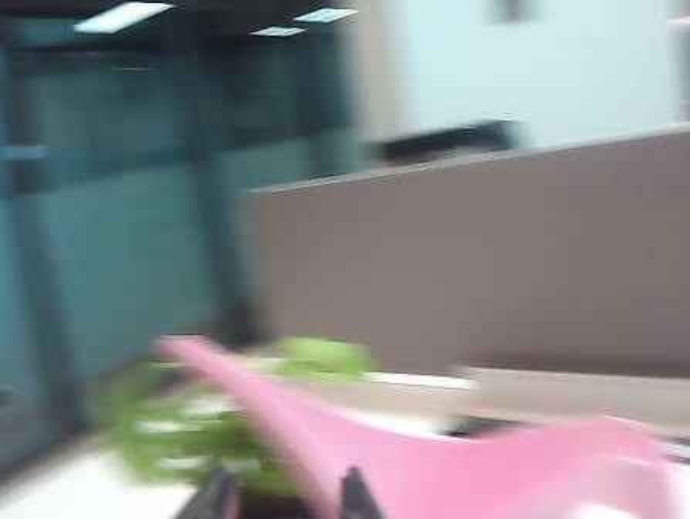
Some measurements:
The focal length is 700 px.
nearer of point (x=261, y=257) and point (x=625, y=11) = Point (x=261, y=257).
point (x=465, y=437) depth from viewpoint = 0.91 m.
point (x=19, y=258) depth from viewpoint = 3.36 m.
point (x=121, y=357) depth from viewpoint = 3.70 m.
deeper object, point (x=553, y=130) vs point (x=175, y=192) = Point (x=175, y=192).
